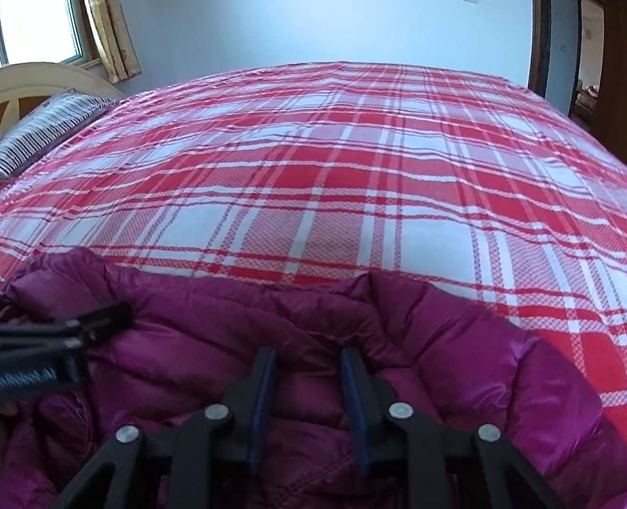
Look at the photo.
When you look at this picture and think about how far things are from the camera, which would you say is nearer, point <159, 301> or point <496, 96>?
point <159, 301>

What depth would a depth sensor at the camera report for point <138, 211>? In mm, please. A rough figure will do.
230

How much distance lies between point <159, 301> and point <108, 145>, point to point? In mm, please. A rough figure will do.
492

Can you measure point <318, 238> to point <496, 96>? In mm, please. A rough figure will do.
574

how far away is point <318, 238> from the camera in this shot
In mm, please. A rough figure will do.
175

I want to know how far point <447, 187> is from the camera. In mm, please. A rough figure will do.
213

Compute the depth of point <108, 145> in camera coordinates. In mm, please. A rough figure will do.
440

